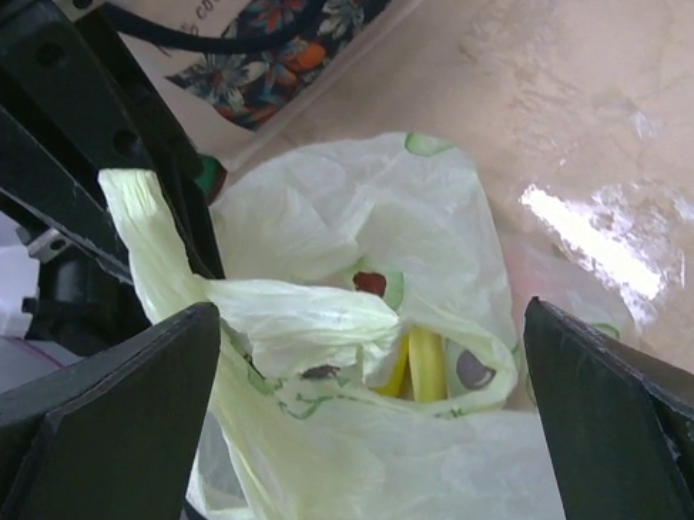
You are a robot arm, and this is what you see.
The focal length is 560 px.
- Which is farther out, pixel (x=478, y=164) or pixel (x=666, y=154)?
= pixel (x=478, y=164)
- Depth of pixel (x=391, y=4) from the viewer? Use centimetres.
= 52.6
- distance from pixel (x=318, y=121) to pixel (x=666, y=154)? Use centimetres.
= 32.2
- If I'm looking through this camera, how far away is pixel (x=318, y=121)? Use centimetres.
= 56.2
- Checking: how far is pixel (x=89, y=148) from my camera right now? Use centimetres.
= 17.9
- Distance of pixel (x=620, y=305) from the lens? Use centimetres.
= 34.9
